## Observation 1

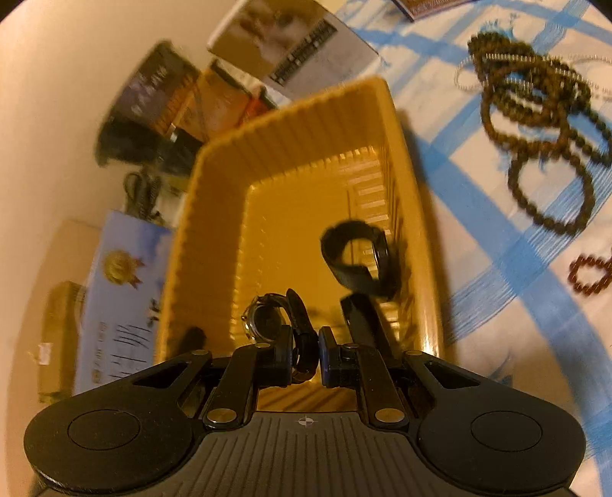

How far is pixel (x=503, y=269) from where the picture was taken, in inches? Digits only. 5.6
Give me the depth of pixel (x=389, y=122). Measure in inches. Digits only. 7.2
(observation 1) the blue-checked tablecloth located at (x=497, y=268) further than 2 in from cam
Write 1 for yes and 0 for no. 1
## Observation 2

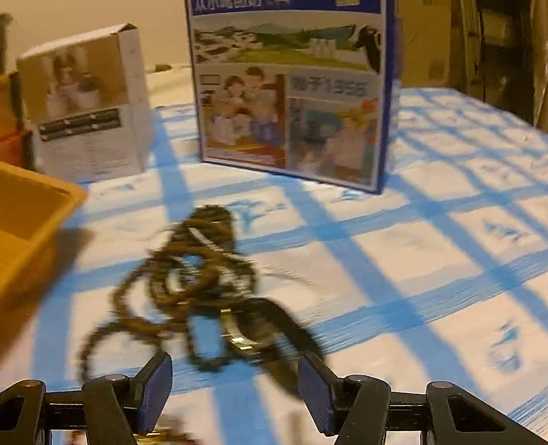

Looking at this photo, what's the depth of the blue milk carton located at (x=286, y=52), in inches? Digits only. 14.3
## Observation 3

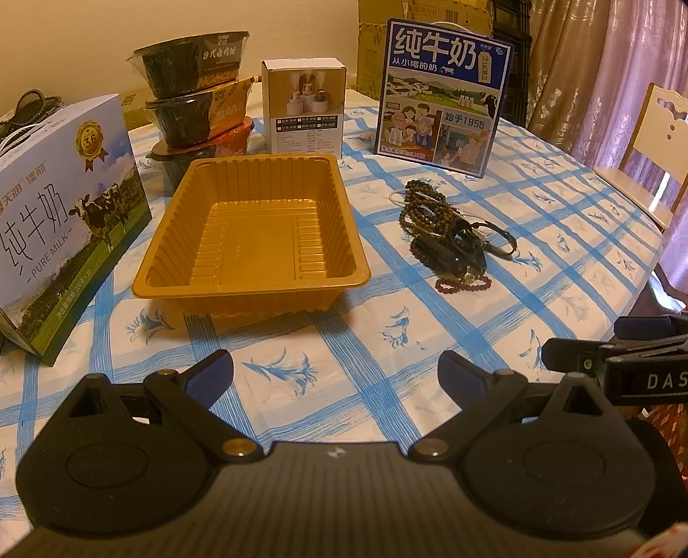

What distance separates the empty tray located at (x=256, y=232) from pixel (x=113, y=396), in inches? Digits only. 14.1
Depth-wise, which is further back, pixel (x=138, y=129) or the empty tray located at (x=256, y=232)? pixel (x=138, y=129)
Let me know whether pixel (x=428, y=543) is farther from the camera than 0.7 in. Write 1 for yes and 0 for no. 1
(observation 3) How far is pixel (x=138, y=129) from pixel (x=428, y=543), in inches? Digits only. 39.3
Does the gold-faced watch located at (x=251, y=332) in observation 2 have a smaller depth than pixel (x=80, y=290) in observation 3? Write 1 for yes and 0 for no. 1
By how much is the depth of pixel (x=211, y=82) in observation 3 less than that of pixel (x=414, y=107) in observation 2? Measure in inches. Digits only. 12.5
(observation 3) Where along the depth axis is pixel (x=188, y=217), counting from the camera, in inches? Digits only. 14.4
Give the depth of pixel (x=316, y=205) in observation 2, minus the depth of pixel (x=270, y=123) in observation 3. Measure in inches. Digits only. -5.0
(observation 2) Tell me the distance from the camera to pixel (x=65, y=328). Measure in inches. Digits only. 9.2
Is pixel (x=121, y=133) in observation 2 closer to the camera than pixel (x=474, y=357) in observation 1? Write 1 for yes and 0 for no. 0
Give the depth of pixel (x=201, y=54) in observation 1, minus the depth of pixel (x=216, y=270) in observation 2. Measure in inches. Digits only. 22.0
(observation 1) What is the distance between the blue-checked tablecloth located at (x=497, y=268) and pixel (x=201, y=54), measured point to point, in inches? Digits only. 45.9
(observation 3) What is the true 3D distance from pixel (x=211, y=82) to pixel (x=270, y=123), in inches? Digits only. 5.2
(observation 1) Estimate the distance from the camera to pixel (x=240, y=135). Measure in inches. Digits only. 10.5
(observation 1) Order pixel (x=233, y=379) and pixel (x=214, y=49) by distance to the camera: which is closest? pixel (x=233, y=379)
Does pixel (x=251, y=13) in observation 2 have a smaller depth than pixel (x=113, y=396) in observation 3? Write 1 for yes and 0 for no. 0
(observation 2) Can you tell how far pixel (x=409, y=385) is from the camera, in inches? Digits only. 7.6
